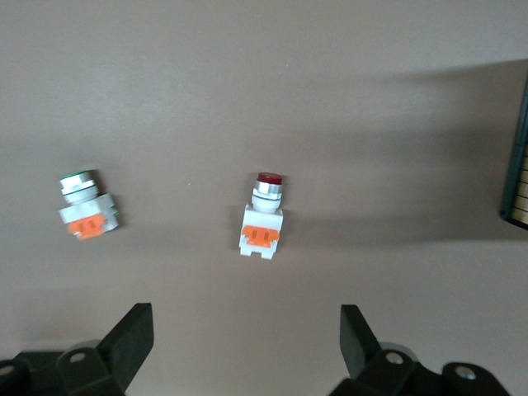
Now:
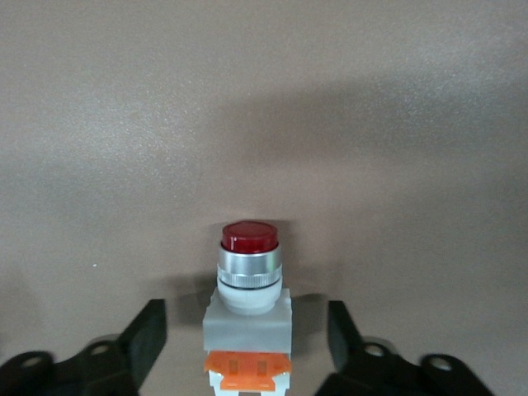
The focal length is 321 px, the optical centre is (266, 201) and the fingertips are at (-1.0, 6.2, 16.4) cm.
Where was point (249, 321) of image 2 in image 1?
[264, 214]
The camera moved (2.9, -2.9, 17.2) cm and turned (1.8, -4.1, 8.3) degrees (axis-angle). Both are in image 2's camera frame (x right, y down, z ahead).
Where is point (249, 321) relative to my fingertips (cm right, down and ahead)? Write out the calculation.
In image 1: (264, 214)
Lens distortion: small
Corrected for the turn = (264, 214) rotated by (-1.8, 4.1, -8.3) degrees = (290, 223)
Shift in y = 223 − 321 = -98 px
Pixels from centre = 223 − 201 = 22 px
Depth = (focal length × move down − pixels from centre × move ahead) / shift = (321 × (-2.9) − 22 × 17.2) / (-98) = (-930.9 − 378.4) / (-98) = -1309.3 / (-98) = 13.4 cm
Right of the camera = (x − centre x) × depth / focal length = (249 − 266) × 13.4 / 321 = -0.7 cm
Down from the camera = (y − centre y) × depth / focal length = (321 − 201) × 13.4 / 321 = 5.0 cm
From the fingertips = (right, down, depth) − fingertips = (-0.7, 5.0, 13.4) − (-1.0, 6.2, 16.4) = (0.3, -1.2, -3.0) cm
If I closed now, would that point be between the fingertips? maybe
